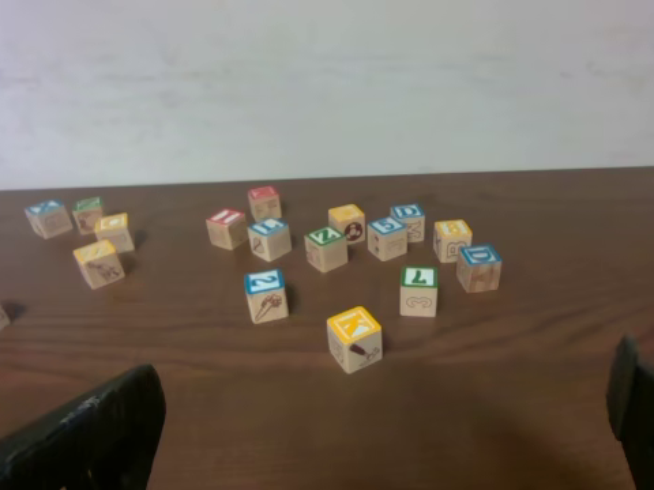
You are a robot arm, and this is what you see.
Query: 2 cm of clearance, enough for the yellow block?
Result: No
